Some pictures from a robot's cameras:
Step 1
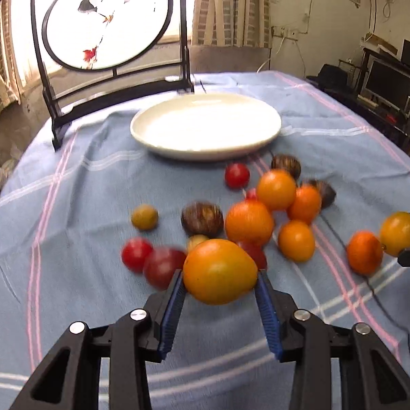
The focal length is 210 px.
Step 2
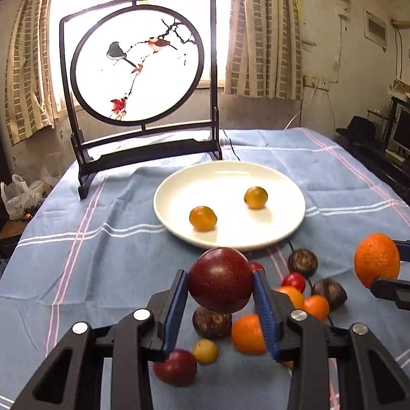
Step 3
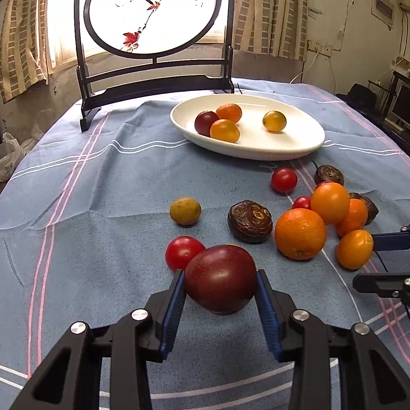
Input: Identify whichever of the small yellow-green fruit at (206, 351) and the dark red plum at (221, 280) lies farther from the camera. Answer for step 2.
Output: The small yellow-green fruit
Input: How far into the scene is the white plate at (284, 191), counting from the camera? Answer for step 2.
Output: ~38.4 centimetres
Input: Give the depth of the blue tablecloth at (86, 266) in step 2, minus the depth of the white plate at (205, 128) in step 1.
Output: -7.4 centimetres
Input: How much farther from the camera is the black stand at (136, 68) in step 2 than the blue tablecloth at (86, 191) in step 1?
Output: 8.5 centimetres
